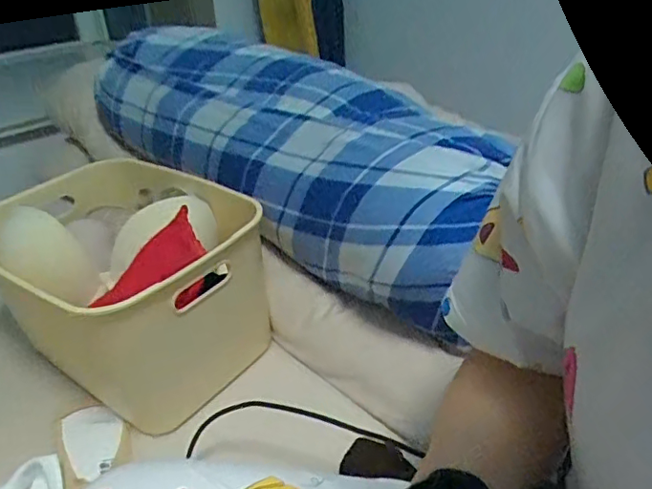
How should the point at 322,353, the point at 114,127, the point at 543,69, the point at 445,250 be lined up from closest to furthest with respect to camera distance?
1. the point at 445,250
2. the point at 322,353
3. the point at 114,127
4. the point at 543,69

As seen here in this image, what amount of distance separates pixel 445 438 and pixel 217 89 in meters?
0.59

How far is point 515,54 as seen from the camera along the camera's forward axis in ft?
3.97

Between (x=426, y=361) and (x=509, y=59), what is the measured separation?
865mm

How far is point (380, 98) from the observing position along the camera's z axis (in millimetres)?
695

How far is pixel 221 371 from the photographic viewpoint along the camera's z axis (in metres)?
0.73

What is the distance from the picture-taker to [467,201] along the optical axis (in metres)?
0.53

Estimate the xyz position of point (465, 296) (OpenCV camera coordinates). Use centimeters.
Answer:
(9.9, 3.7, 39.4)

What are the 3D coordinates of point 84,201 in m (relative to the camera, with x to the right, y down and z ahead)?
(-0.361, -0.065, 0.825)

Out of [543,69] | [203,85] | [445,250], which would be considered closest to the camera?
[445,250]

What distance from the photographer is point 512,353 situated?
0.37 metres

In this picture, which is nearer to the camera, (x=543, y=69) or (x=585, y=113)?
(x=585, y=113)

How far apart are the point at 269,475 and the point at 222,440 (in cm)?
16.0

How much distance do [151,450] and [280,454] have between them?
0.14m

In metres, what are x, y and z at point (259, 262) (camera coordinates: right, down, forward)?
(-0.083, 0.022, 0.691)

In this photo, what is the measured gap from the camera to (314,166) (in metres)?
0.65

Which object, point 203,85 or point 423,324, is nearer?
point 423,324

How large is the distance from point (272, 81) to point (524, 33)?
2.399 feet

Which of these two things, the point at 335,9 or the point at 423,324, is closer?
the point at 423,324

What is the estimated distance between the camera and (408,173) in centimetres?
55.5

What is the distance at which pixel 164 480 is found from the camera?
0.43 m

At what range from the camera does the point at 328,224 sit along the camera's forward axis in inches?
24.06

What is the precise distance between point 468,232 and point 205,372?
1.269ft
